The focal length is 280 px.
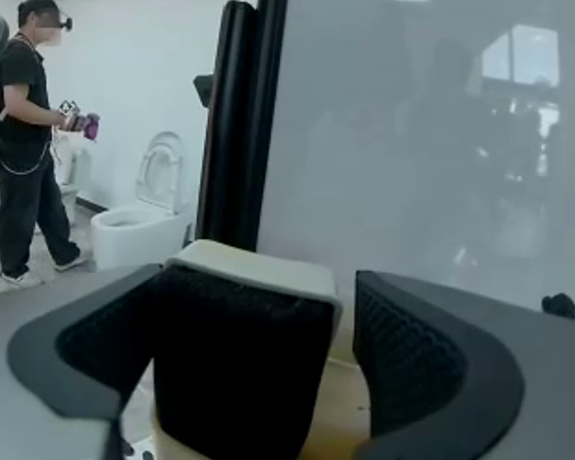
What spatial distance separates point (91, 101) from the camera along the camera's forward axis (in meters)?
2.222

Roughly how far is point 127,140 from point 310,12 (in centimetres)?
264.5

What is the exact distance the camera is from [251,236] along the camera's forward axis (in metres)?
0.183

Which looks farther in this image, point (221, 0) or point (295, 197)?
point (221, 0)

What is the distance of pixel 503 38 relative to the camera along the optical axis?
11.3cm

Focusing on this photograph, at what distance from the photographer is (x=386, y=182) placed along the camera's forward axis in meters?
0.156

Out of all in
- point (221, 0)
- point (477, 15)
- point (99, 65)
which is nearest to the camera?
point (477, 15)

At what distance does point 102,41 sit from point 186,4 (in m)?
1.080

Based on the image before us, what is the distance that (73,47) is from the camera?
82.71 inches

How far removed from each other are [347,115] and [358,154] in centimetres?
2.3

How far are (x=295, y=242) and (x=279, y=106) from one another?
0.278ft

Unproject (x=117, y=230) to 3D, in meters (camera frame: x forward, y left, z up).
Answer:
(1.411, 0.919, -0.051)

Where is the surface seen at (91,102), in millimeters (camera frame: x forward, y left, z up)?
(2228, 2006, 1172)

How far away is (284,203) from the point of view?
0.571 feet

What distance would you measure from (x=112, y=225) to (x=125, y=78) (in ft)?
4.908

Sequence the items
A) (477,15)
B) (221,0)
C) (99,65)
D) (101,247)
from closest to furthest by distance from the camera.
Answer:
(477,15), (101,247), (221,0), (99,65)

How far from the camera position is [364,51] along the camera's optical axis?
5.27 inches

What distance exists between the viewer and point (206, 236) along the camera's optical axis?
0.182 metres

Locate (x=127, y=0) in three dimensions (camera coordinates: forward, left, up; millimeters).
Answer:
(1790, 1554, 2097)

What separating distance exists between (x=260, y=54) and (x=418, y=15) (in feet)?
0.320

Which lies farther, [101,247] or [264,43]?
[101,247]

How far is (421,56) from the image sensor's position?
128mm

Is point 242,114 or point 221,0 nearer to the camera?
point 242,114
